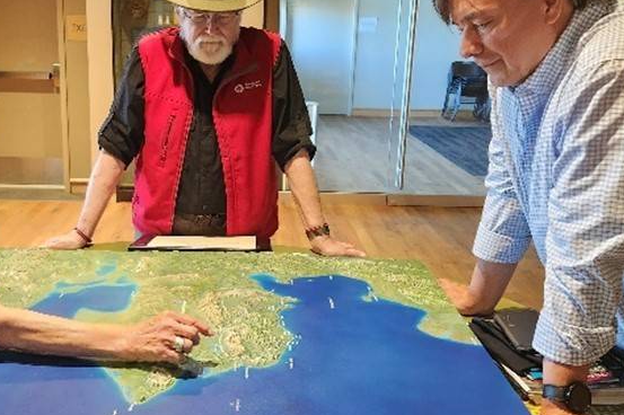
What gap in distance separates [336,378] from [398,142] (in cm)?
420

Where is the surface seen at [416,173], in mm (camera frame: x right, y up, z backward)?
(845, 289, -5613)

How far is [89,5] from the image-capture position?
14.5ft

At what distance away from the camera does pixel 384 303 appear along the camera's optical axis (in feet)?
4.83

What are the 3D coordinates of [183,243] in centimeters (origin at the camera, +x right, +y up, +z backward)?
(-35, -10, -179)

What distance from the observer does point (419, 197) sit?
517 centimetres

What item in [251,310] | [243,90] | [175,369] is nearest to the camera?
[175,369]

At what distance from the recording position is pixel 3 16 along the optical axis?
4.81 metres

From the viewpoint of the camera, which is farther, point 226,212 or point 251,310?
point 226,212

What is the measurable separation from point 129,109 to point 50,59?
3462mm

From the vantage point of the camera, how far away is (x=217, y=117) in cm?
194

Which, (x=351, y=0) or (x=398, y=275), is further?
(x=351, y=0)

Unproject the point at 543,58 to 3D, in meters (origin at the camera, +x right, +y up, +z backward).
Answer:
(0.40, 0.26, -1.20)

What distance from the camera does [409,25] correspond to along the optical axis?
4980 mm

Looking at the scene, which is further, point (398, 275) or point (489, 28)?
point (398, 275)

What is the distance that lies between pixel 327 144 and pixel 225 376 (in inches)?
215

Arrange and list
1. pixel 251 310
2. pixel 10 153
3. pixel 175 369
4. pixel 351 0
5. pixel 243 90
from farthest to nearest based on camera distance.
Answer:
1. pixel 351 0
2. pixel 10 153
3. pixel 243 90
4. pixel 251 310
5. pixel 175 369

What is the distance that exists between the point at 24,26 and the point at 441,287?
14.3 ft

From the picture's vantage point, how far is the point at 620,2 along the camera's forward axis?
1178 mm

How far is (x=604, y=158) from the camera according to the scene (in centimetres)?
106

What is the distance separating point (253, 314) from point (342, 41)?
19.6 feet

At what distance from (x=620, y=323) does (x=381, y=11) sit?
600 centimetres

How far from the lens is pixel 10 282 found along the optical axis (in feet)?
4.83
